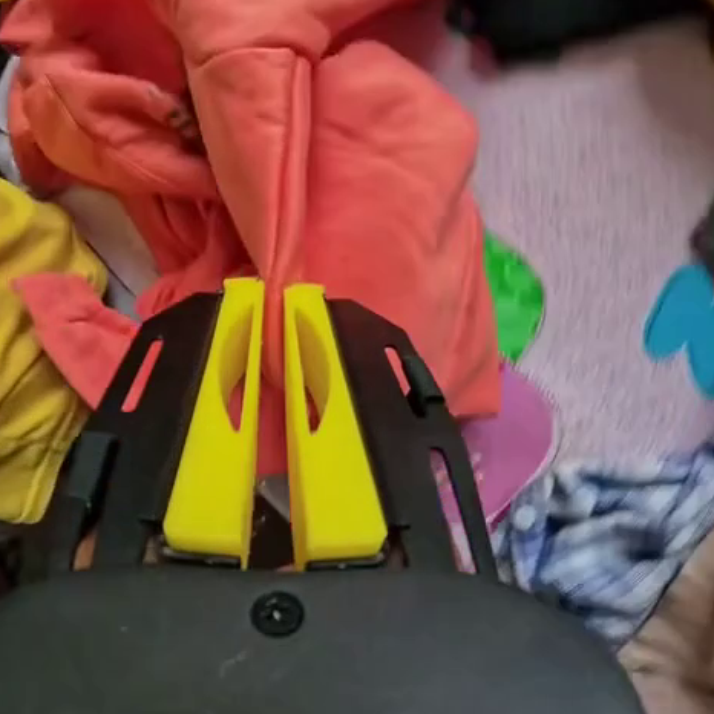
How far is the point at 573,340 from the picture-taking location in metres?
0.329

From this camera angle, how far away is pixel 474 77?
1.030 ft

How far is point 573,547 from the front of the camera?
0.976 ft

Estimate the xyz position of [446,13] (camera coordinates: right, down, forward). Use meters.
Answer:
(0.099, -0.304, 0.310)

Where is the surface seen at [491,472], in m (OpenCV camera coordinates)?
(0.112, 0.096, 0.351)

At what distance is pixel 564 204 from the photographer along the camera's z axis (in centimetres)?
32.2

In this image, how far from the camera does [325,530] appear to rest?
0.067m

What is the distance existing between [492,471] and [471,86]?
1.044 ft

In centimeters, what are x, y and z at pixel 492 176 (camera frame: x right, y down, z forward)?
(11.6, -14.0, 32.5)

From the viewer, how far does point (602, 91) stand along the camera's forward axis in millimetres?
290

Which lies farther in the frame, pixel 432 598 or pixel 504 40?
pixel 504 40

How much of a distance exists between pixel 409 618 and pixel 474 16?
430 mm

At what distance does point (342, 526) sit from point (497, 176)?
32.9cm

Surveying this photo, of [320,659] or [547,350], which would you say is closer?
[320,659]

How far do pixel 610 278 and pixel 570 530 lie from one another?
0.195m

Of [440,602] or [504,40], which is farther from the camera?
[504,40]

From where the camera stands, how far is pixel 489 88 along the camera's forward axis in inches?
12.29

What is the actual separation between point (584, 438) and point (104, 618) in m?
0.357

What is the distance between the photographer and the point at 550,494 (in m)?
0.308

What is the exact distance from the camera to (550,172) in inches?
12.57

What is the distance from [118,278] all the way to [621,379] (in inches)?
20.75
